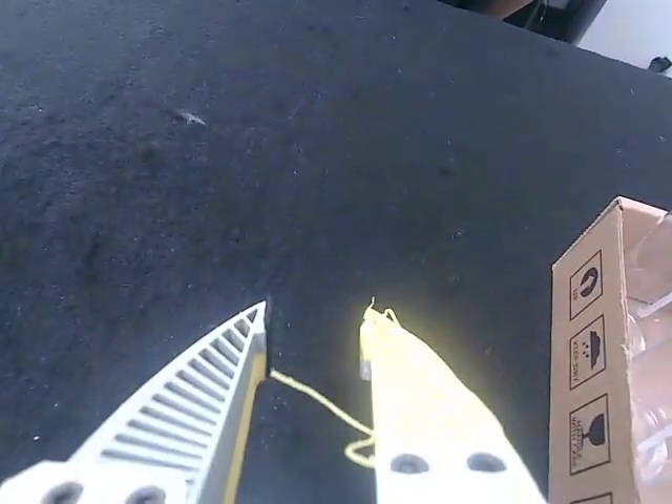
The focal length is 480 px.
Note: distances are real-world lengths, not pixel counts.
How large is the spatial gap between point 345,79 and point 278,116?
0.058 metres

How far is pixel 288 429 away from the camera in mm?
175

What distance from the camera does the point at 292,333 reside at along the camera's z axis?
0.197m

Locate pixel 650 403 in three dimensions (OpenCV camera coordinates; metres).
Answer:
(0.135, 0.065, 0.197)

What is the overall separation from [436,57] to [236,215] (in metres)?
0.193

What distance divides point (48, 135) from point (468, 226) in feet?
0.709

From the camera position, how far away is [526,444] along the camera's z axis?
18.3cm

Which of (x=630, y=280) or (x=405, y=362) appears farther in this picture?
(x=630, y=280)

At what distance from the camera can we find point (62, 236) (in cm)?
20.8

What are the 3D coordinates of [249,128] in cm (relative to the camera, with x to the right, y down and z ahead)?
(-4.1, -6.4, 26.2)

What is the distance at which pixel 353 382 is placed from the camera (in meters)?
0.188

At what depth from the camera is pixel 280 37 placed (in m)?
0.317

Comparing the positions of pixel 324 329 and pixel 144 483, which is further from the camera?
pixel 324 329

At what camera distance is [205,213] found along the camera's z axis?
22.5cm

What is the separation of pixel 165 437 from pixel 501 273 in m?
0.184

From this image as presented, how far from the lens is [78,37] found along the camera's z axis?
11.38 inches

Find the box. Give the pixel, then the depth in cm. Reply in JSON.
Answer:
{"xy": [604, 357], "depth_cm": 16.5}

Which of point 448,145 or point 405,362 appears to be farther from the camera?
point 448,145
